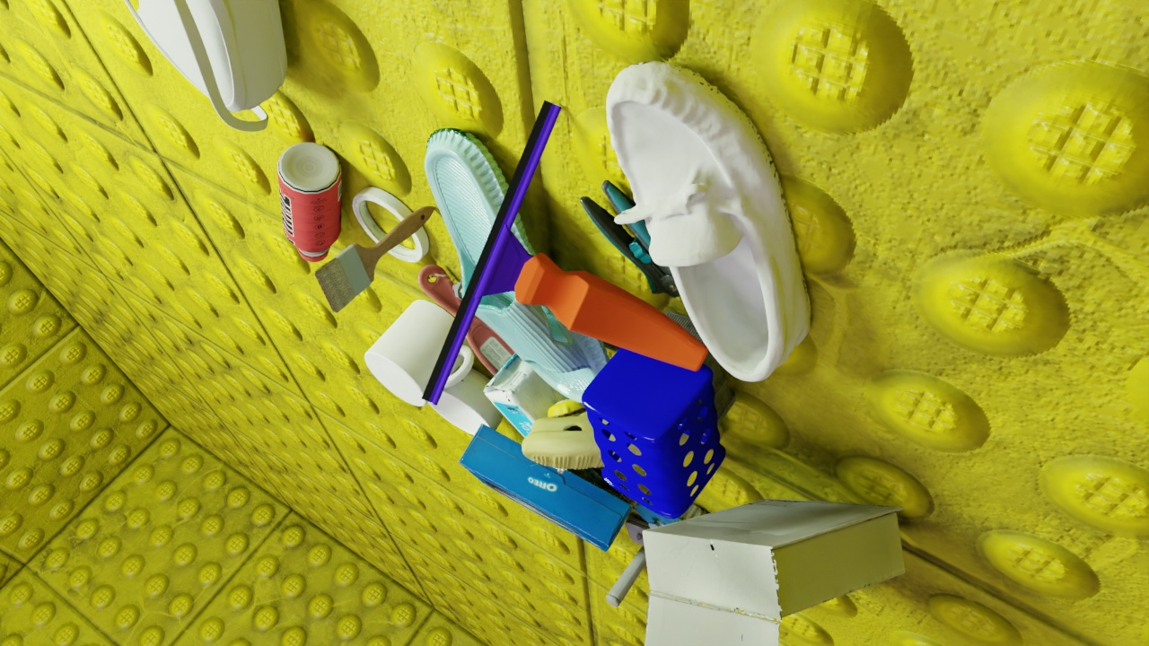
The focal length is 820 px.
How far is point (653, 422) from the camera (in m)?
0.62
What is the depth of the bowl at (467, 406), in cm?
104.0
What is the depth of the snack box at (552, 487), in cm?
101.8
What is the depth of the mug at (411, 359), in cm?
96.8
